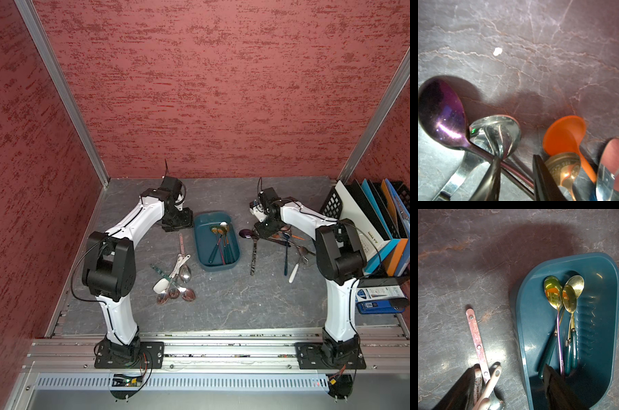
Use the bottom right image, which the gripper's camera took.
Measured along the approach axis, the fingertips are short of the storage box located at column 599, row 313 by 0.114 metres.
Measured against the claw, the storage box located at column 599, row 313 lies right.
